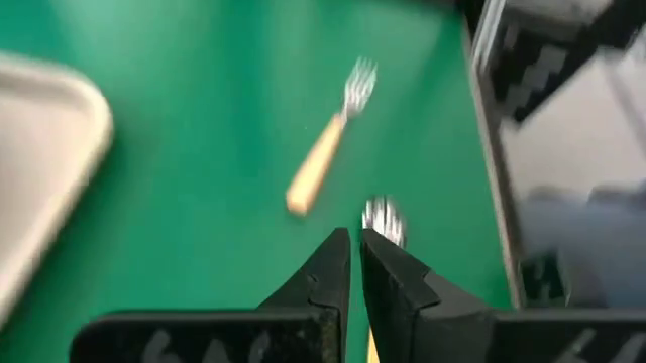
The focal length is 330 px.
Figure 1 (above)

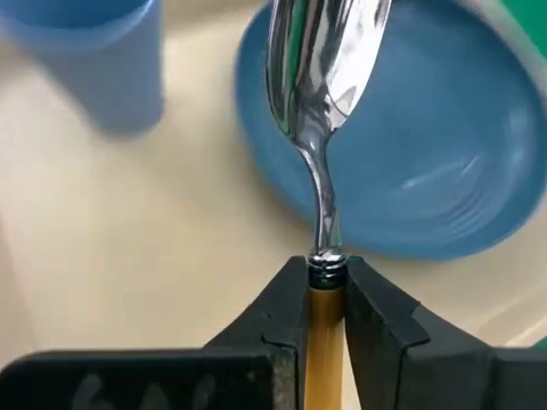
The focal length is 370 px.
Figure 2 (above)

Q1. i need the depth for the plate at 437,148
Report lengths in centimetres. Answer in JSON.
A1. {"value_cm": 30.3}

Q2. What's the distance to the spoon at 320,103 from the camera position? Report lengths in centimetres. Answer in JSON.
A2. {"value_cm": 10.4}

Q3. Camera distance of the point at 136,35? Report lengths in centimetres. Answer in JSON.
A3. {"value_cm": 19.5}

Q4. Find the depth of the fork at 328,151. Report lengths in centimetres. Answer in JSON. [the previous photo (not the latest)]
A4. {"value_cm": 33.0}

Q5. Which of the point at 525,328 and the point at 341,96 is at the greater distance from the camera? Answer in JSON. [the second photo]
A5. {"value": "point at 525,328"}

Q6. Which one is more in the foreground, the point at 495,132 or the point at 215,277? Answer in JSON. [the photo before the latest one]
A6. {"value": "point at 215,277"}

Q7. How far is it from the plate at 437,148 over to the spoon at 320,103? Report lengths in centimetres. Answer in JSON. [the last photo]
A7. {"value_cm": 23.5}

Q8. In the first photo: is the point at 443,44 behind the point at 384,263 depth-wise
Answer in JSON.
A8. {"value": true}

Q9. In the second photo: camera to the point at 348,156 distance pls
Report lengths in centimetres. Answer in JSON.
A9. {"value_cm": 29.0}

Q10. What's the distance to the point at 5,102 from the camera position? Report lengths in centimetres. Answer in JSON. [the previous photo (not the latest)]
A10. {"value_cm": 28.4}

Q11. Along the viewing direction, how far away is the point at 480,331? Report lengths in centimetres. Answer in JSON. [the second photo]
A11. {"value_cm": 26.3}

